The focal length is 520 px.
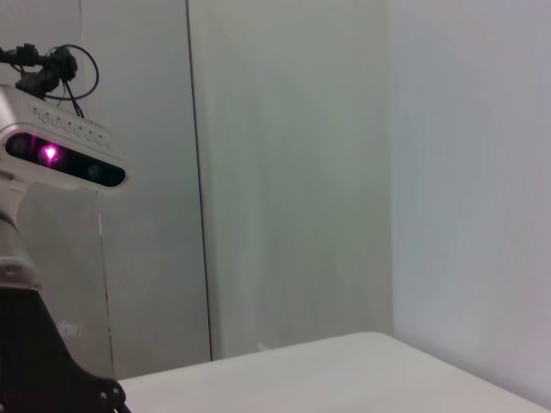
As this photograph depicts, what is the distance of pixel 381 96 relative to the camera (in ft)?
3.163

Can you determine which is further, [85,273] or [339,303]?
[85,273]

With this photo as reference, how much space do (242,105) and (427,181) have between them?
87.6 centimetres

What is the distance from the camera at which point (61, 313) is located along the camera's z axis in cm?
165.5

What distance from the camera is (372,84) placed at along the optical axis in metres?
0.985

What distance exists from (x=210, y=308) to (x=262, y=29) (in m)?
0.984

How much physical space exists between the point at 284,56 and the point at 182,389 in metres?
0.829

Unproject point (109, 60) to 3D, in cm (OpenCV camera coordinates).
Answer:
(-51.6, -44.6, 158.6)

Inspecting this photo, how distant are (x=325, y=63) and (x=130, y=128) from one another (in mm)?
789

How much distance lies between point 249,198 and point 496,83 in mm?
984

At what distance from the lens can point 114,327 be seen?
1.730 meters

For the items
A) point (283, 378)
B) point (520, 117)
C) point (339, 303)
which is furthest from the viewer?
point (339, 303)

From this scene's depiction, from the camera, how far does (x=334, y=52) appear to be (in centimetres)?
107.3

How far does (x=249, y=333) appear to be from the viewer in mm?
1587

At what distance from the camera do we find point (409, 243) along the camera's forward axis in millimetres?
697

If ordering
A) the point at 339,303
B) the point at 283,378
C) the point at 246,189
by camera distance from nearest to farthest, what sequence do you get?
the point at 283,378 < the point at 339,303 < the point at 246,189

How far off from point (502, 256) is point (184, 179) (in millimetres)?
1325

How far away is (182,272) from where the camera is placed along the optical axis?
1811 millimetres

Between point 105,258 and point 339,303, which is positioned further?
point 105,258

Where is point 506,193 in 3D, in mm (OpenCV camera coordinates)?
(240, -16, 558)

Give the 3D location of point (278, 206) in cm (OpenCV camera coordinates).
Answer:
(-0.6, -0.6, 134.1)

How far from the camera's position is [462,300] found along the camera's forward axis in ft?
2.063

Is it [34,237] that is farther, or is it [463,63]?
[34,237]
